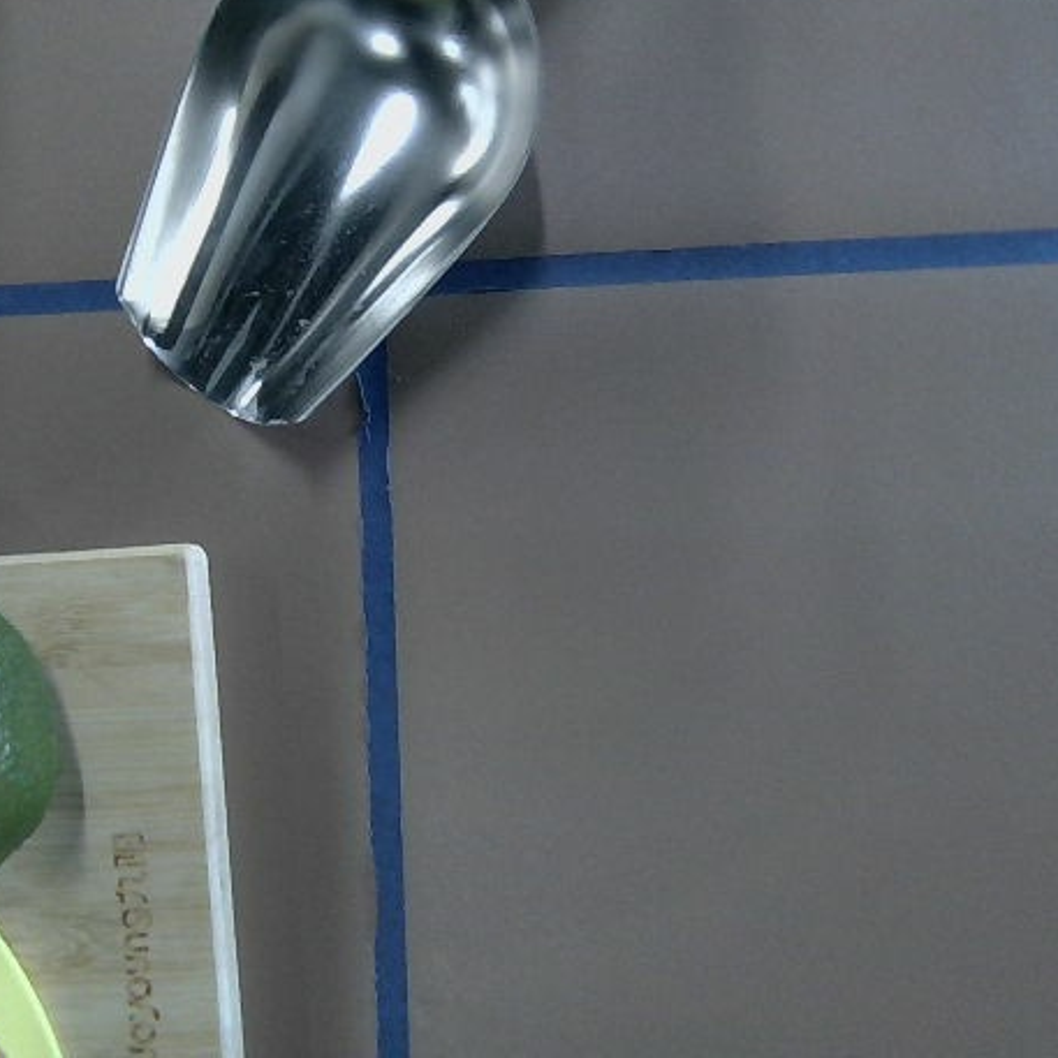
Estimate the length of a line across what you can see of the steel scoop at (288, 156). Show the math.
Physical size: about 9.4 cm
Endpoints: (174, 114), (480, 227)
Size in pixels = sqrt((480 - 174)^2 + (227 - 114)^2) = 326 px
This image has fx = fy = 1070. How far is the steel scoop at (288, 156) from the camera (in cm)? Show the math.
Distance from the camera = focal length * physical size / size in pixels = 1070 * 9.4 / 326 = 30.9 cm
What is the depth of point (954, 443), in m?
0.320
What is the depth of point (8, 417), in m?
0.347
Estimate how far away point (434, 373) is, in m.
0.334
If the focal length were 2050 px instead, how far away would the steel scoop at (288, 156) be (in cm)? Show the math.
Distance from the camera = focal length * physical size / size in pixels = 2050 * 9.4 / 326 = 59.1 cm
